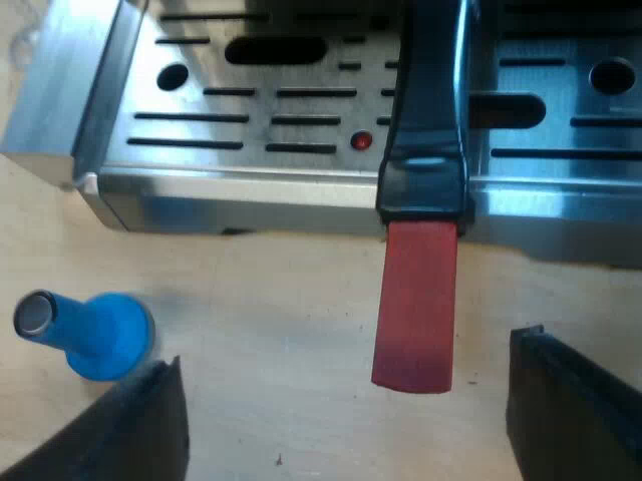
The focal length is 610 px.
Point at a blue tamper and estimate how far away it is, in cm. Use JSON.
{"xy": [90, 331], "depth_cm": 31.6}
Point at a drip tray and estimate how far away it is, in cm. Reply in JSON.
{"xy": [251, 120], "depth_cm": 31.5}
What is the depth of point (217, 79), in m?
0.329
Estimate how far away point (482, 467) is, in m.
0.290
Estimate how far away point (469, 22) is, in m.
0.188
